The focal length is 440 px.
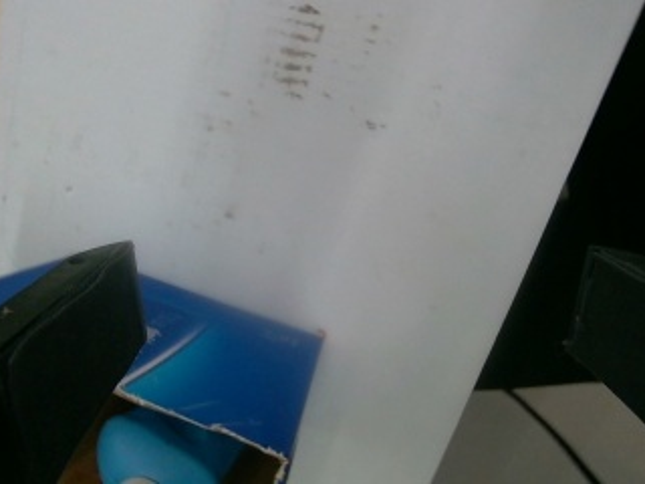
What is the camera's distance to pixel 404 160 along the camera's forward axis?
0.364m

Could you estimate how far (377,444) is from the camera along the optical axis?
420 millimetres

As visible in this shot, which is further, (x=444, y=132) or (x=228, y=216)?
(x=228, y=216)

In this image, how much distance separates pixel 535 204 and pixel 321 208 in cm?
17.6

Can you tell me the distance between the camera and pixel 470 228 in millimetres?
370

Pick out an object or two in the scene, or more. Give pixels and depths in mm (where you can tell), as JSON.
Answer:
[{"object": "carton", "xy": [222, 372], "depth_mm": 299}, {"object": "cap", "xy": [162, 454]}]

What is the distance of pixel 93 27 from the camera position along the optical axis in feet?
1.206

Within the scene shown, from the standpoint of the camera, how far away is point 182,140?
1.245 feet

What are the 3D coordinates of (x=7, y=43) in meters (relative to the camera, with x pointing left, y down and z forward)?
(0.279, -0.176, 0.378)

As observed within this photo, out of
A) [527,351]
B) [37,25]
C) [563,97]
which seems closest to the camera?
[563,97]

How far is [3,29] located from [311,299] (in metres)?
0.362

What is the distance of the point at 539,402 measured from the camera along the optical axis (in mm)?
588

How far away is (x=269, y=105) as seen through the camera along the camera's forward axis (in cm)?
36.6

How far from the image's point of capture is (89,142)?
388mm

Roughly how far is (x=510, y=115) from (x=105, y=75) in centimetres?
34.2

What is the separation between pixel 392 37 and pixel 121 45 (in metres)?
0.227

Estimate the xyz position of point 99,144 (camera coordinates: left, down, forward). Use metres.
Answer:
(0.200, -0.088, 0.388)
